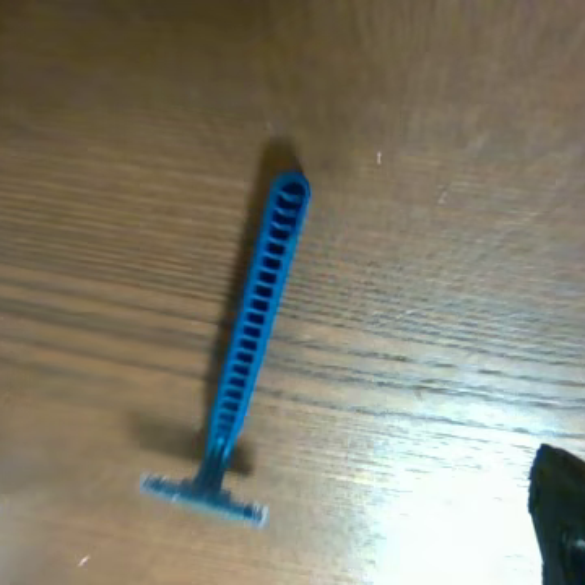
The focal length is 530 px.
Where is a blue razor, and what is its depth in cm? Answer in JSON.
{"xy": [199, 493], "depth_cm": 17.7}
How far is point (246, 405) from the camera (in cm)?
17.4
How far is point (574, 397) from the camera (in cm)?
16.5
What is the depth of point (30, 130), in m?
0.16
